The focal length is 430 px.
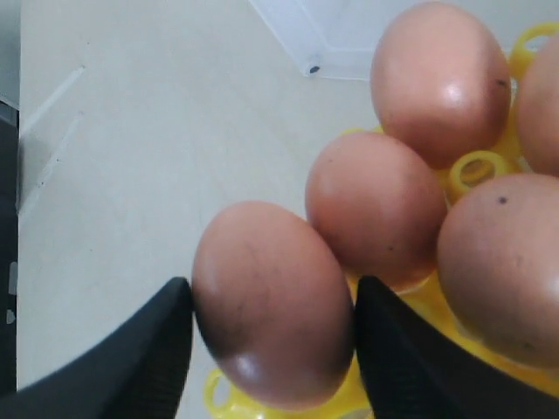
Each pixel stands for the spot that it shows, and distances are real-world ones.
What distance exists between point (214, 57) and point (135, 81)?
93 millimetres

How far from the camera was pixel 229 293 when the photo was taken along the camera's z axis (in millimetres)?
100

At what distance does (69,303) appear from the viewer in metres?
0.292

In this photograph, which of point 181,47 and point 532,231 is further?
point 181,47

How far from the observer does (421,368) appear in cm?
7.7

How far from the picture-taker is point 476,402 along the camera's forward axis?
65mm

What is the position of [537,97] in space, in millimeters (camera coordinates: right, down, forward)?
(65, -24, 109)

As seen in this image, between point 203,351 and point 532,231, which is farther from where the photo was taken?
point 203,351

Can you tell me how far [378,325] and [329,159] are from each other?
5.2cm

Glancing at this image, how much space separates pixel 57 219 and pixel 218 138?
0.543 ft

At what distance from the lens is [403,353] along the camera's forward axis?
8.6 cm

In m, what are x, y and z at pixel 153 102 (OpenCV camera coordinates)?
(-0.100, -0.072, 0.347)

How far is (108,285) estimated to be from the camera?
0.278 meters

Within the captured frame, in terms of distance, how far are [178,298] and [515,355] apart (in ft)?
0.248

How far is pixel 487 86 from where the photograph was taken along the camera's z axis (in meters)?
0.130

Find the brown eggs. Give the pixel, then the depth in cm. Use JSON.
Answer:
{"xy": [376, 205], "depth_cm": 12.0}

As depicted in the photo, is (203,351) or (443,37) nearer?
(443,37)

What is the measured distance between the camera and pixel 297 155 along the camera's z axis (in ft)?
0.777
